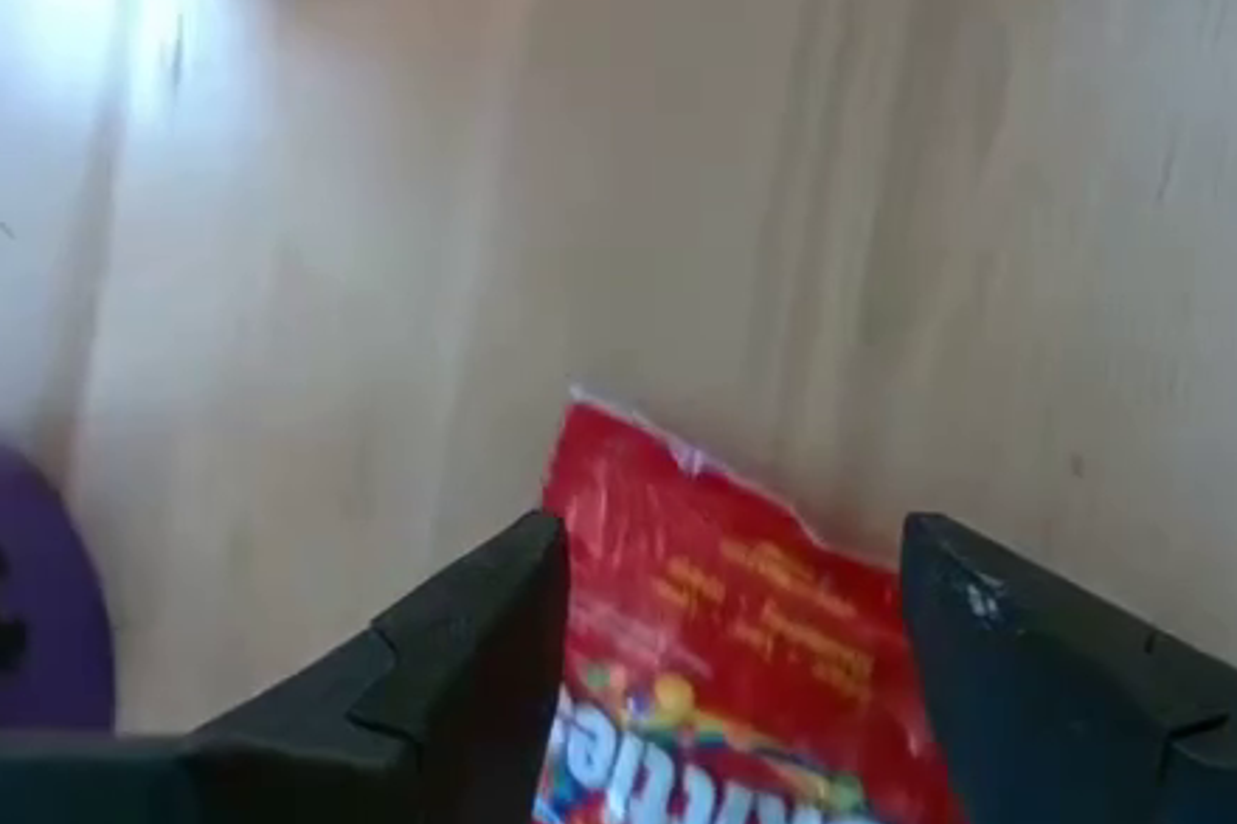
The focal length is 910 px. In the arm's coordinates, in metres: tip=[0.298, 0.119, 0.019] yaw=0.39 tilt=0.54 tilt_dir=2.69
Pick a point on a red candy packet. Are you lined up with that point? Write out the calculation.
Red candy packet: pixel (726, 662)
Where the gripper would land: (781, 545)
Offset right in the picture ≈ -0.006 m
Offset up in the picture ≈ -0.016 m
Picture right, in the arm's axes = (cos(yaw), sin(yaw)) = (cos(0.39), sin(0.39)) = (0.925, 0.380)
Picture up, in the arm's axes = (-sin(yaw), cos(yaw)) = (-0.380, 0.925)
Move = offset right × picture right + offset up × picture up = -0.006 × (0.925, 0.380) + (-0.016) × (-0.380, 0.925) = (0.001, -0.017) m
Goal = tip + move = (0.298, 0.119) + (0.001, -0.017) = (0.299, 0.102) m
Length of the move = √(0.001² + (-0.017)²) = 0.017 m
Lined up (within 0.02 m)? 0.017 < 0.02, so yes
